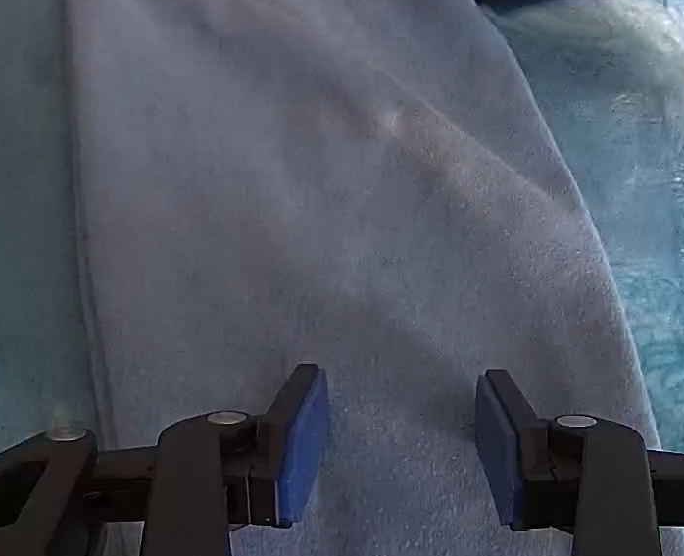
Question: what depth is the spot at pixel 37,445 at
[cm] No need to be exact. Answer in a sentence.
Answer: The spot at pixel 37,445 sits 9 cm from the camera.

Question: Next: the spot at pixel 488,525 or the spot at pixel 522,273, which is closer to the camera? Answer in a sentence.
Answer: Of the two, the spot at pixel 488,525 and the spot at pixel 522,273, the one nearest the camera is the spot at pixel 488,525.

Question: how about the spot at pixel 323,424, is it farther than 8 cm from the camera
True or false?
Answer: True.

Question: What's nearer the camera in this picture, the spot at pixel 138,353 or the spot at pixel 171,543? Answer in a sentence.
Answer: Between the spot at pixel 138,353 and the spot at pixel 171,543, the one more in the foreground is the spot at pixel 171,543.

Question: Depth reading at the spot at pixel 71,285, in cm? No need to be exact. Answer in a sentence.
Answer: Measured from the camera, the spot at pixel 71,285 is 17 cm away.

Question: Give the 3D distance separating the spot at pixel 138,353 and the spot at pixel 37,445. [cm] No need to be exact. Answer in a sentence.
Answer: The distance of the spot at pixel 138,353 from the spot at pixel 37,445 is about 6 cm.

